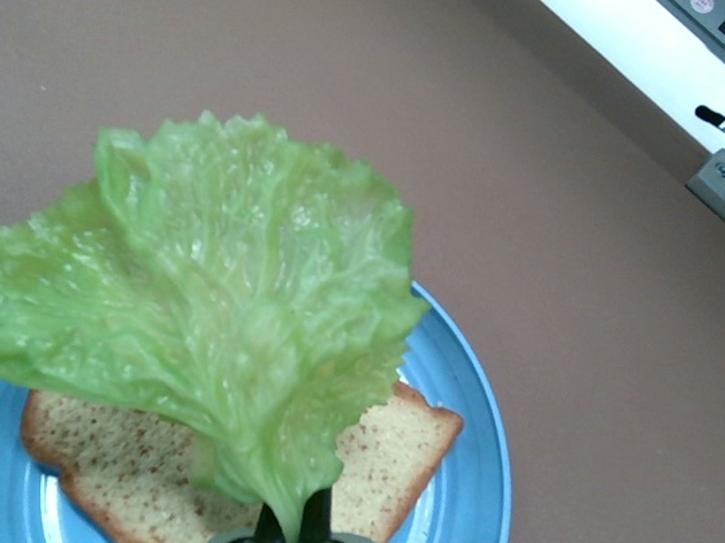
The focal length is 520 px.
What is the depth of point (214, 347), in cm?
12.7
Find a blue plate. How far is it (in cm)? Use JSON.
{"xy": [12, 538], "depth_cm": 16.8}
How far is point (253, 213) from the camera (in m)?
0.138
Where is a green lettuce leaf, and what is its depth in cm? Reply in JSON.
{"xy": [218, 285], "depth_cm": 13.0}
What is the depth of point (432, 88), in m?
0.313
